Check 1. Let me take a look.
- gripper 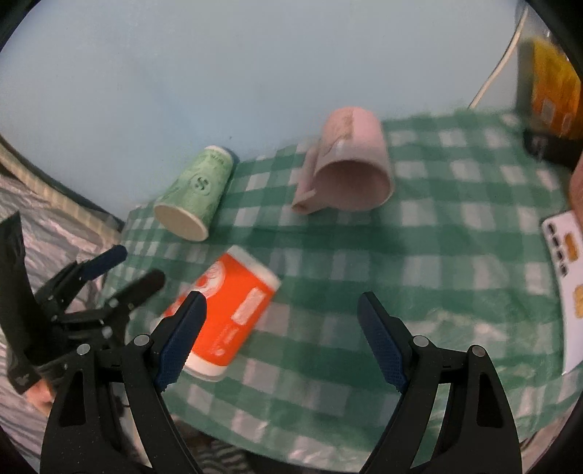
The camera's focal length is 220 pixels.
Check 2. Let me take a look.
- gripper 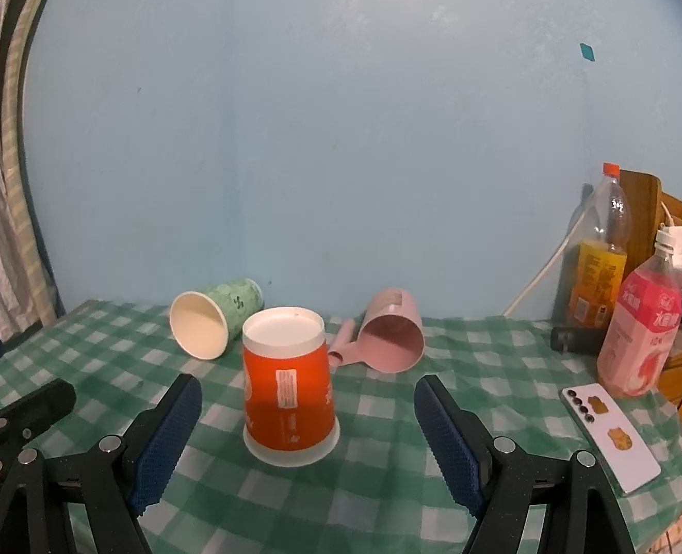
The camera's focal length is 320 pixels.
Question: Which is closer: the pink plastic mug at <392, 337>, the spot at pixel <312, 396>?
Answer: spot at pixel <312, 396>

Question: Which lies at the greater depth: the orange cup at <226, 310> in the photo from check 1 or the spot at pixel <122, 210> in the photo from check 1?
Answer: spot at pixel <122, 210> in the photo from check 1

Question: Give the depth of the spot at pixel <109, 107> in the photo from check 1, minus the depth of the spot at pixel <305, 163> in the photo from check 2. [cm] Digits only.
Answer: -17.3

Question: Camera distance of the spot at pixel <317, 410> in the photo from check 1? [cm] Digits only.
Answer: 15.0

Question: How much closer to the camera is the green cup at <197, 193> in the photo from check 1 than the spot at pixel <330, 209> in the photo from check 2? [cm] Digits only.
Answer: 16.7

